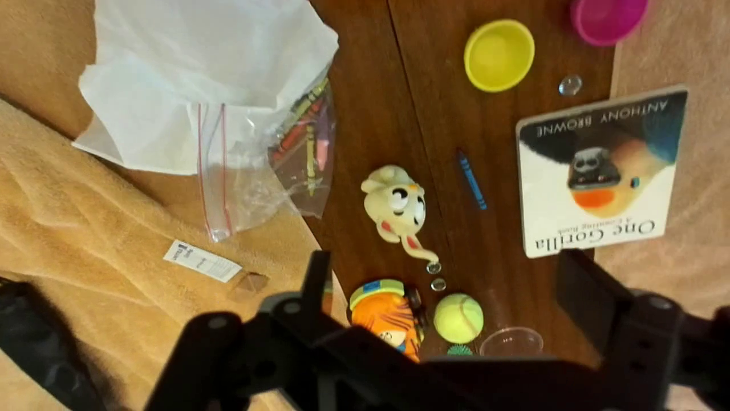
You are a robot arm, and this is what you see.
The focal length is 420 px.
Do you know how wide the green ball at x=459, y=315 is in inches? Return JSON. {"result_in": 2.4}
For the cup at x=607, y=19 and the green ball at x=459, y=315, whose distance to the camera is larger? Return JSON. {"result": "green ball"}
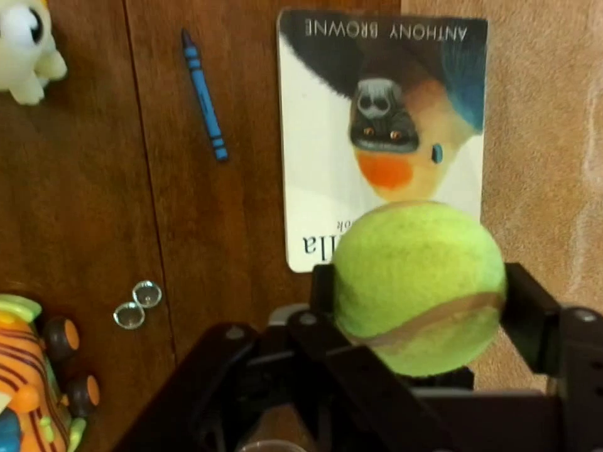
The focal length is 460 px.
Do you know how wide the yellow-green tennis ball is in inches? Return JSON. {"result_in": 2.1}
